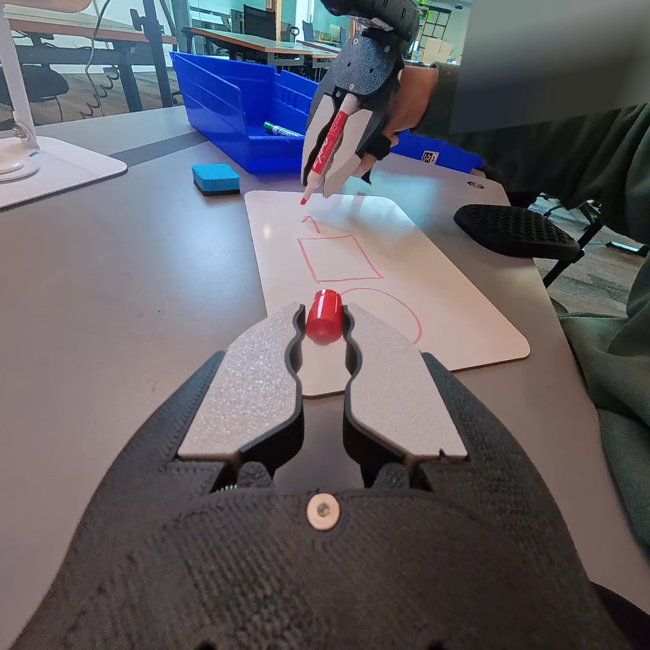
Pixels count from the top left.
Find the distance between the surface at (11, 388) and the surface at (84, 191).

around 26.4 cm

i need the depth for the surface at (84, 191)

around 31.2 cm

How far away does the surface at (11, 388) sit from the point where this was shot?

around 15.5 cm

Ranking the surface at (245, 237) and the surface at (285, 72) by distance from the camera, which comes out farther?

the surface at (285, 72)

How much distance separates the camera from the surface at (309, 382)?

around 18.8 cm

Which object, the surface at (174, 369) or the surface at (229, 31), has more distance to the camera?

the surface at (229, 31)

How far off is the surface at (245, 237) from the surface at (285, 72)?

around 48.7 cm

